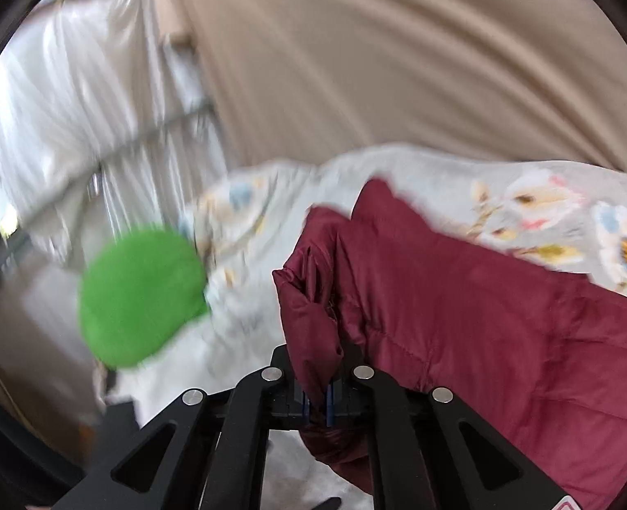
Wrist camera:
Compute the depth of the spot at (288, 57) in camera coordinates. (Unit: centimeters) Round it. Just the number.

43

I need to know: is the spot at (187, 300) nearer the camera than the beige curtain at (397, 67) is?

nope

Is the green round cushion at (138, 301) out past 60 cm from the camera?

nope

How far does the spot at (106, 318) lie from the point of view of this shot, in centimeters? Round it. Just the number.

37

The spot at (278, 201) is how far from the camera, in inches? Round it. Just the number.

26

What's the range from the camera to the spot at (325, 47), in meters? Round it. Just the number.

0.38

